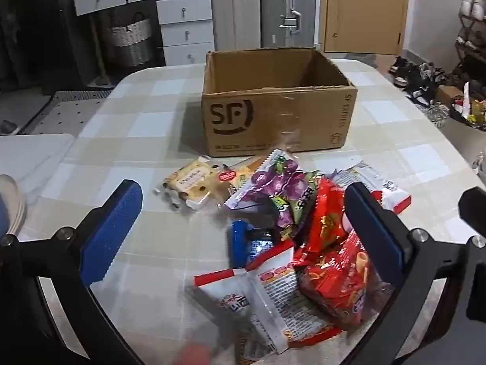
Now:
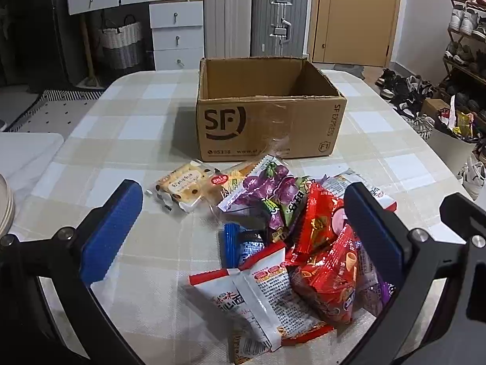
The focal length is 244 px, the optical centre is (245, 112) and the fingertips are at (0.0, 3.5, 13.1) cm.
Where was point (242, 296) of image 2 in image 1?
[247, 298]
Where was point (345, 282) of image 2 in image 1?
[355, 284]
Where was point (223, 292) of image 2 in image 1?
[228, 294]
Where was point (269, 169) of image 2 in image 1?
[278, 164]
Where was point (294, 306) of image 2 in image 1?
[302, 309]
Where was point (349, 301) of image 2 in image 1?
[359, 304]
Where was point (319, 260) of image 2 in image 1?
[327, 260]
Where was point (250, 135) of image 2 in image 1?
[259, 129]
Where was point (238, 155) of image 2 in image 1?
[247, 149]
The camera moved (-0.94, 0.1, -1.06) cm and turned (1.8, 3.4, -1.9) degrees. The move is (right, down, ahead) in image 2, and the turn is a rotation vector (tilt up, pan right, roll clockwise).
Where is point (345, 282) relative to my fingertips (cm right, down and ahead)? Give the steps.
Same point in image 1: (355, 284)
Lens distortion: too large to triangulate
Estimated depth ≈ 14.6 cm
Right of the camera ≈ 8.0 cm
Down from the camera ≈ 13.5 cm
Offset = (right, down, depth) − fingertips = (8.0, 13.5, 14.6) − (0.0, 3.5, 13.1) = (8.0, 10.0, 1.5) cm
Between the fingers? no
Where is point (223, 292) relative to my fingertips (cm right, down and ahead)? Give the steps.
Same point in image 1: (228, 294)
Lens distortion: too large to triangulate
Estimated depth ≈ 17.1 cm
Right of the camera ≈ -1.9 cm
Down from the camera ≈ 15.9 cm
Offset = (right, down, depth) − fingertips = (-1.9, 15.9, 17.1) − (0.0, 3.5, 13.1) = (-1.9, 12.4, 4.0) cm
Between the fingers? no
